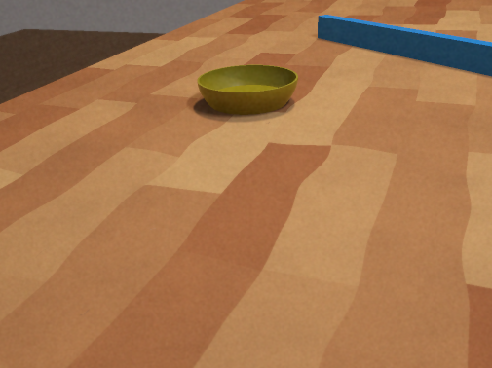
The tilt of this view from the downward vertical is 64°.
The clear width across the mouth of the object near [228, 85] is 2.5 in.
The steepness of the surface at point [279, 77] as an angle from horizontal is 70°.
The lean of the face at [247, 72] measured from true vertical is 15°.
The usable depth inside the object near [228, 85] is 0.5 in.
